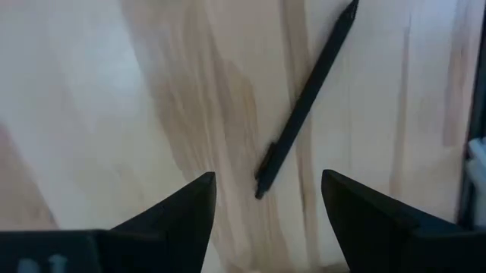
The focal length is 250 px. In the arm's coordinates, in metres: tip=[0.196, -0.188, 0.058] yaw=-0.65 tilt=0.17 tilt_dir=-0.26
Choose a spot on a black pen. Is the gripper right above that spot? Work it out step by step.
Black pen: pixel (279, 148)
Where the gripper would land: (245, 140)
Offset right in the image ≈ 0.023 m
Offset up in the image ≈ -0.006 m
Image right, in the arm's axes = (cos(yaw), sin(yaw)) = (cos(-0.65), sin(-0.65)) = (0.796, -0.605)
Image up, in the arm's axes = (-sin(yaw), cos(yaw)) = (0.605, 0.796)
Move = offset right × image right + offset up × image up = 0.023 × (0.796, -0.605) + (-0.006) × (0.605, 0.796) = (0.015, -0.019) m
Target = tip + move = (0.196, -0.188) + (0.015, -0.019) = (0.211, -0.207) m
Distance to move = √(0.015² + (-0.019)²) = 0.024 m
Lined up (within 0.02 m)? 0.024 ≥ 0.02, so no
